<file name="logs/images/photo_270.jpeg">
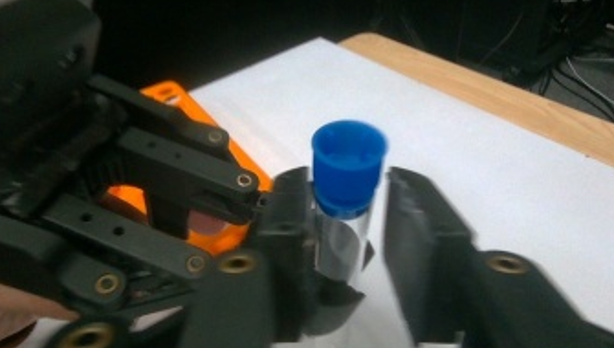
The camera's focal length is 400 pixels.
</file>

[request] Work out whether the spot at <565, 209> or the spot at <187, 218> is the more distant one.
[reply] spot at <565, 209>
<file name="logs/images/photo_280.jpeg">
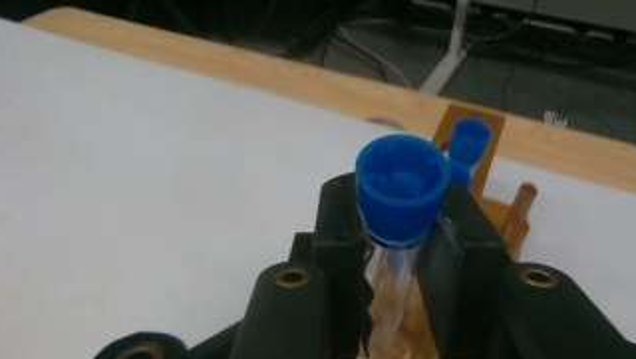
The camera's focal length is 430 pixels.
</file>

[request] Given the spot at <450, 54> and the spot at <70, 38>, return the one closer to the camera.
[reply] spot at <70, 38>
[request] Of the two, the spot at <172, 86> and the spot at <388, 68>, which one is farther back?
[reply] spot at <388, 68>
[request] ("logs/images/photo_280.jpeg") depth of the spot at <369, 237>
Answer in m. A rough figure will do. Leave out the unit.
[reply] 0.09
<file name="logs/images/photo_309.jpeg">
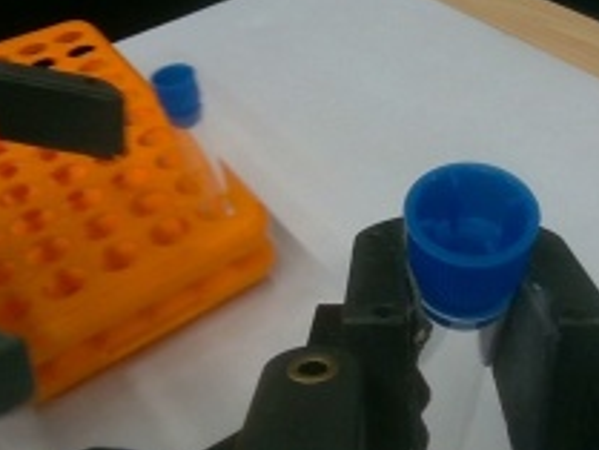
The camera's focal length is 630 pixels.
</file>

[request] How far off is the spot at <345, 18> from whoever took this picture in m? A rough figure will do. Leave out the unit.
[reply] 0.49
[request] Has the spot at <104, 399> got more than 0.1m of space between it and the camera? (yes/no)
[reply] yes
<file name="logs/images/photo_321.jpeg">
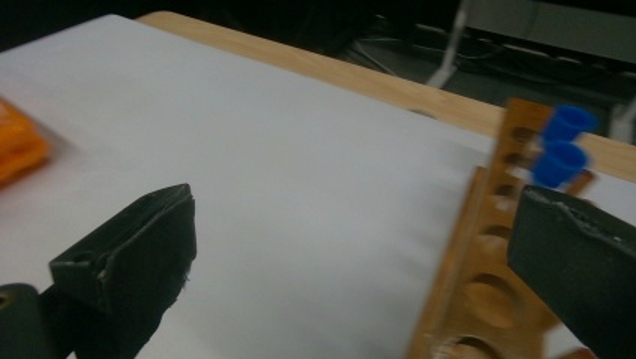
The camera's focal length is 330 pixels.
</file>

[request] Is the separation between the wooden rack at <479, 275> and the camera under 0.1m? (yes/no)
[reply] no
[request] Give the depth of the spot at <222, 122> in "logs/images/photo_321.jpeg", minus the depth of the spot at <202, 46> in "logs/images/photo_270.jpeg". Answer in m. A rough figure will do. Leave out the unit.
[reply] -0.70
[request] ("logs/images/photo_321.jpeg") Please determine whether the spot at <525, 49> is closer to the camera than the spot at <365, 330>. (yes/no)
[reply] no
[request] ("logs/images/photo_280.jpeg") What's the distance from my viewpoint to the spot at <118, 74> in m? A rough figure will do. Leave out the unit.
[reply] 0.48
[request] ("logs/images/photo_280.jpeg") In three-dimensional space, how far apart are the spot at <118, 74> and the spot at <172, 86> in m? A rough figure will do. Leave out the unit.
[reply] 0.07
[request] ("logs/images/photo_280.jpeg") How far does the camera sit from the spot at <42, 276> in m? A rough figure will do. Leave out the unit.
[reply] 0.29
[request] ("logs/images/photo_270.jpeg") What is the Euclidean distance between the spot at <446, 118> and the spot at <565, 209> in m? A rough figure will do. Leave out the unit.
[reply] 0.15
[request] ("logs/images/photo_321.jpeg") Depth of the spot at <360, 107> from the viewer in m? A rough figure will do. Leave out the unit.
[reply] 0.37
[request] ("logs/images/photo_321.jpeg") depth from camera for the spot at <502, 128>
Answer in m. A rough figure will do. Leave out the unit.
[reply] 0.21
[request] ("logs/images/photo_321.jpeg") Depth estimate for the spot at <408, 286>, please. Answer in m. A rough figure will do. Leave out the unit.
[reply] 0.22
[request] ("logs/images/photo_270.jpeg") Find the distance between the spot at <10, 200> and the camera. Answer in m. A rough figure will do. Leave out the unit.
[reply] 0.10
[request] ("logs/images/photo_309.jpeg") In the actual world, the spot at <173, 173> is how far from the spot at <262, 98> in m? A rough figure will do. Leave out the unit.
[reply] 0.14
